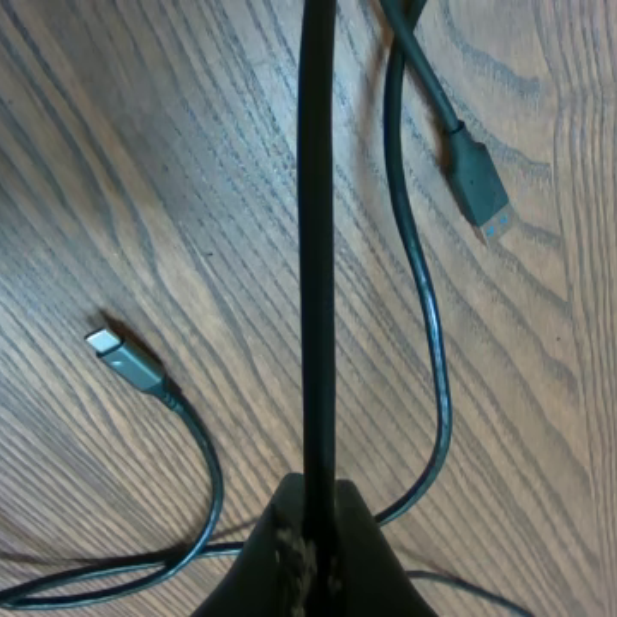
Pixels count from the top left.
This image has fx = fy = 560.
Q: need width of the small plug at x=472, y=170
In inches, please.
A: 0.6 inches or so.
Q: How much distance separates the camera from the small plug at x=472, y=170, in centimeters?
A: 18.1 centimeters from the camera.
